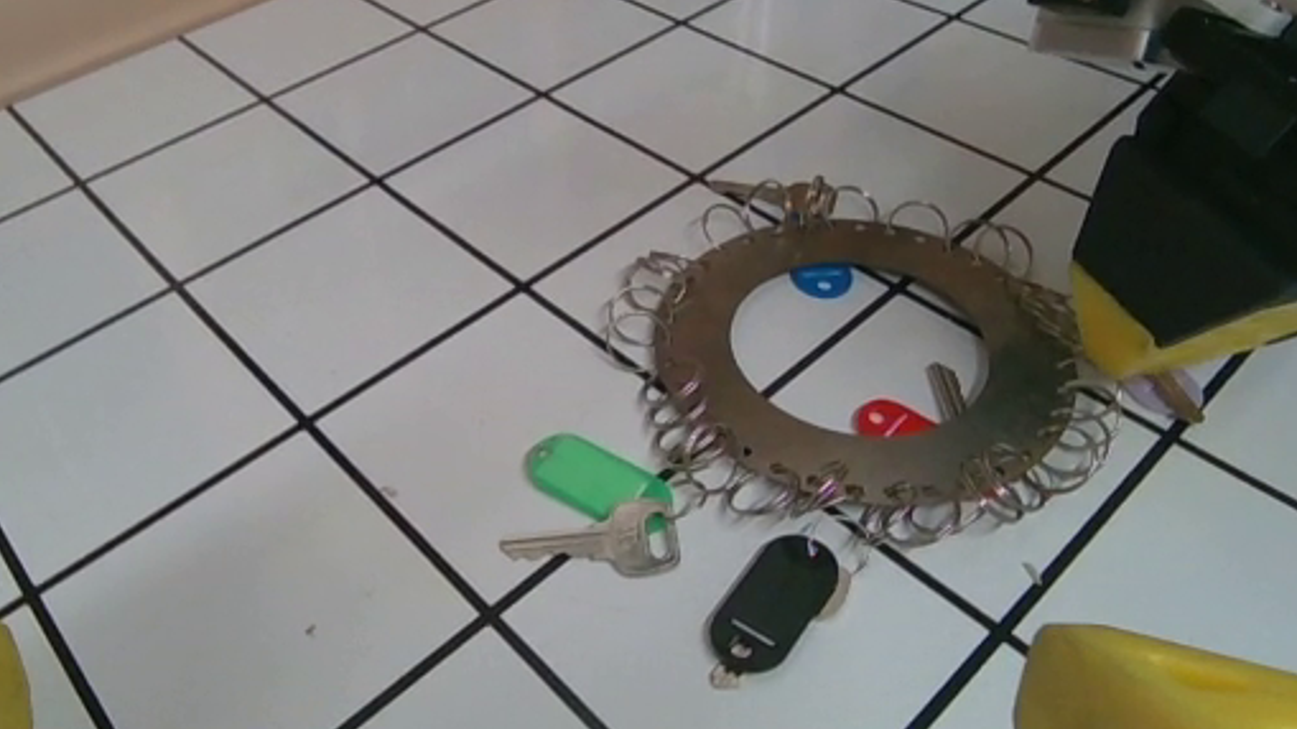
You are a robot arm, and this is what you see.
Operator: To reach the black tag, which way would the green-tagged key @ (589, 477) need to slide across the image, right or left?
[1] left [2] right
Robot: [2]
Operator: Is the black tag too wide to fit between gripper fingers that open to 10 mm?
[1] Yes [2] No
Robot: [1]
Operator: Going from the silver key @ (623, 541) to the green-tagged key @ (589, 477), what are the camera-frame left/right, up/down and forward/back distances? (Unit: mm)
Robot: 9 mm left, 16 mm up, 16 mm forward
